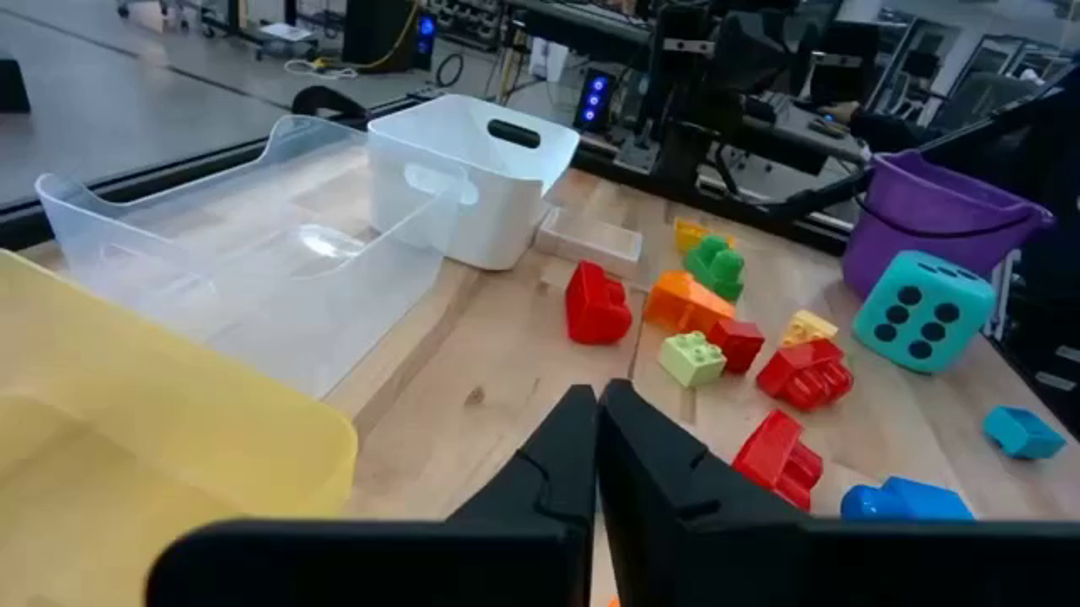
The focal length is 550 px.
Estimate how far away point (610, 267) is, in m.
0.482
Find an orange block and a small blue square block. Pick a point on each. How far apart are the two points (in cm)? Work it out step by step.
Orange block: pixel (684, 306), depth ≈ 41.1 cm
Small blue square block: pixel (1030, 440), depth ≈ 38.1 cm
Offset in the image plane ≈ 25.5 cm
Depth offset = 41.1 − 38.1 = 3.0 cm
Distance = √(offset in the image plane² + depth offset²) = √(25.5² + 3.0²) = 25.7 cm
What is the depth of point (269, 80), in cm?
355.3
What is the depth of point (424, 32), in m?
3.820
